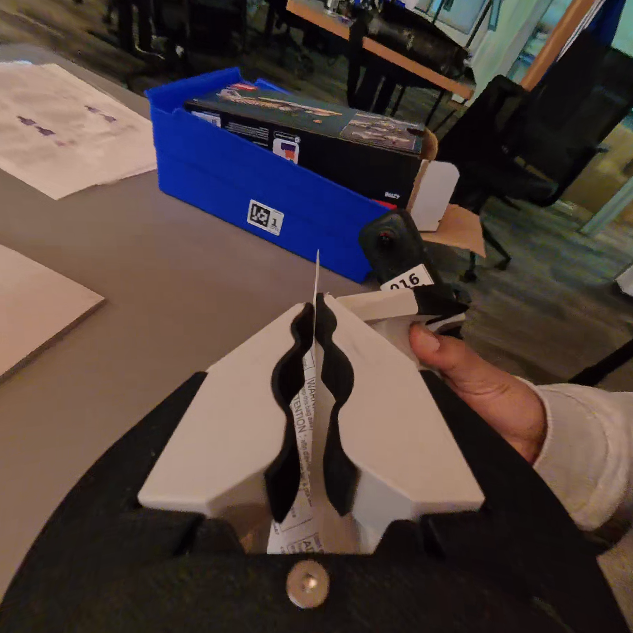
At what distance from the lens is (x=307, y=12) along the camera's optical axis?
137.6 cm

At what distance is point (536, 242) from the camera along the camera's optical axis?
2.84 m

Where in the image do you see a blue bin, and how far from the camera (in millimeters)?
(256, 183), 391 millimeters

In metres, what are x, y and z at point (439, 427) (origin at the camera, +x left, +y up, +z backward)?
(-0.027, -0.024, -0.078)

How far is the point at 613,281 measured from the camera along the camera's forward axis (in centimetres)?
275.9

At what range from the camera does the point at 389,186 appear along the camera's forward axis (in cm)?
40.9

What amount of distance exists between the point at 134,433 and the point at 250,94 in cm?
49.5

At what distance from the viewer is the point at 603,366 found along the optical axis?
672 mm

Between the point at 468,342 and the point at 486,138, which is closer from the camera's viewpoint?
the point at 468,342

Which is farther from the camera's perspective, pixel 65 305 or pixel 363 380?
pixel 65 305

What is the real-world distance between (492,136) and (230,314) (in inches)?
89.80

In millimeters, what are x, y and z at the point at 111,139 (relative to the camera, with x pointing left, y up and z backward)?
(263, 224, -479)

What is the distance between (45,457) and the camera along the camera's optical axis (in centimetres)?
21.2

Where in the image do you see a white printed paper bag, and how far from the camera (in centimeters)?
(306, 409), 13.8 centimeters

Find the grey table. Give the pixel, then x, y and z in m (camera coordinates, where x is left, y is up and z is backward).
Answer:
(139, 254), at (0.171, 0.058, -0.355)

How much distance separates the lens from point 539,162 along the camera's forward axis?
78.44 inches

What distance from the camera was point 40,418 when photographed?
0.741 feet

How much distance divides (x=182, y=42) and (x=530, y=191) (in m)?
2.04

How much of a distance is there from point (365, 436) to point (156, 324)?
27.2cm

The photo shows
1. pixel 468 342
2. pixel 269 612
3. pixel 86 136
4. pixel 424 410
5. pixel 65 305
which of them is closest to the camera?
pixel 269 612
